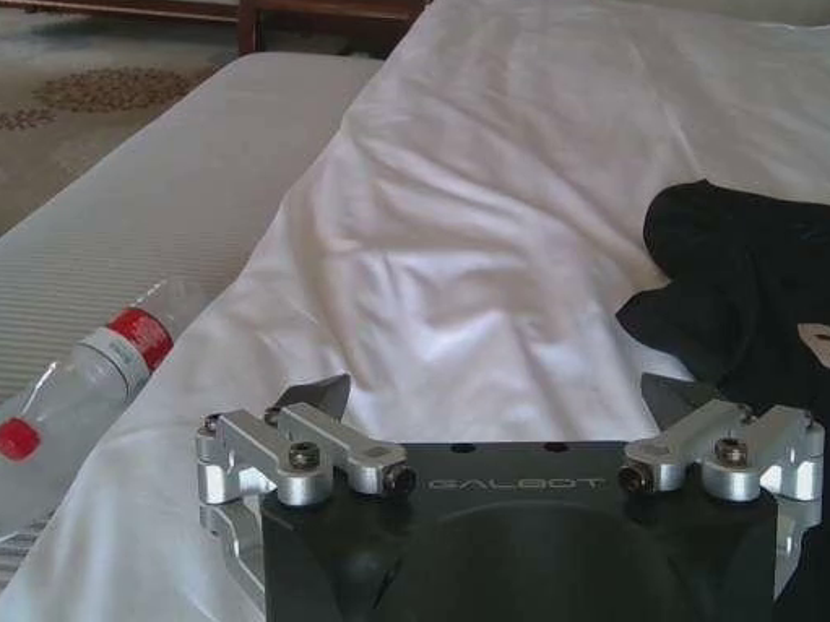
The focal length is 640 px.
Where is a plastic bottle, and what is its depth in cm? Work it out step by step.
Pixel: (86, 390)
Edge pixels: (24, 463), (179, 278)
Span in the image = sqrt((179 - 24)^2 + (463 - 278)^2) = 241 px
True span: about 21.6 cm
Depth = focal length * true span / span in the image = 640 * 21.6 / 241 = 57.4 cm
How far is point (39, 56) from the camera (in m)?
2.863
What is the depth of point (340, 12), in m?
1.614
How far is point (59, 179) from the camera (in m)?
1.888
